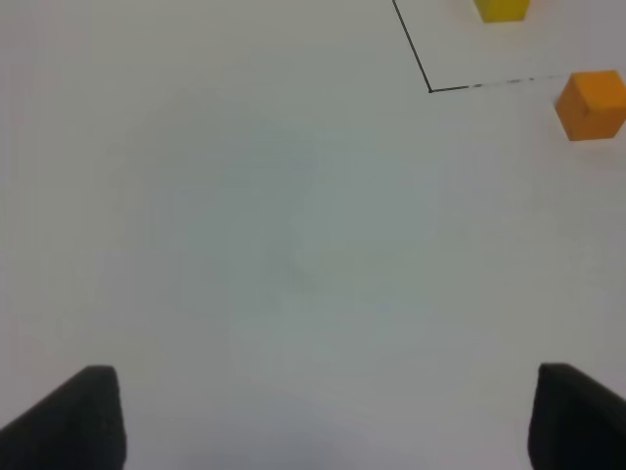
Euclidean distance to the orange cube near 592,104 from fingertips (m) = 0.436
